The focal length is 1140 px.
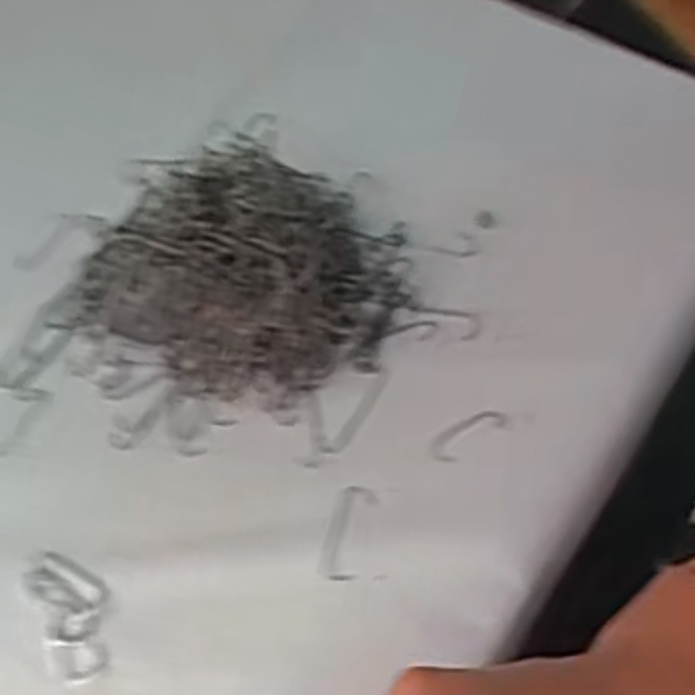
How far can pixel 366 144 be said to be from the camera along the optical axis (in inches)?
26.38

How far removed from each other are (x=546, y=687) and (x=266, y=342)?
0.798 ft

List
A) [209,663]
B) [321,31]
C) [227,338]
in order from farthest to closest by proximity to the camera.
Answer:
1. [321,31]
2. [227,338]
3. [209,663]

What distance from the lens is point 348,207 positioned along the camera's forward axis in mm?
558

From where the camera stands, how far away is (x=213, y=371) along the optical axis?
0.52m

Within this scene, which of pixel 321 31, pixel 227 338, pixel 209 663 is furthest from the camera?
pixel 321 31

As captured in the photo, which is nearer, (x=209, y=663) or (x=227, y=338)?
(x=209, y=663)

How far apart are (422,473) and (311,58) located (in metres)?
0.27

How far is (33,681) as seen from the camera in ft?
1.54

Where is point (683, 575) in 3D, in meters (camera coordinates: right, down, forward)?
(0.101, 0.068, 0.342)

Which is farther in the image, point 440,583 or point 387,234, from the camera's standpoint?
point 387,234

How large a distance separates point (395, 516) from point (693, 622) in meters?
0.18

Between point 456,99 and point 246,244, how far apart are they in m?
0.20

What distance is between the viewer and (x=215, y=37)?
64.5cm

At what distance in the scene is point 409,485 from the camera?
1.633 feet

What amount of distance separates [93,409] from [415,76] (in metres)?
0.27

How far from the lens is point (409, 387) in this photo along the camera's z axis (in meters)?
0.52

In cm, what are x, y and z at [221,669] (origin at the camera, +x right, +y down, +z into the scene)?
(-5.0, 12.9, 46.7)

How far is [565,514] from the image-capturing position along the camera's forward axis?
0.49 meters

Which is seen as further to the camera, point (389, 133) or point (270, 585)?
point (389, 133)

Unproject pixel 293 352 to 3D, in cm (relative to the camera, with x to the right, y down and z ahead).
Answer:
(-2.4, 0.2, 51.6)

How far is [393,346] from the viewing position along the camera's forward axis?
52.9 centimetres

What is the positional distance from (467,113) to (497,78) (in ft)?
0.09
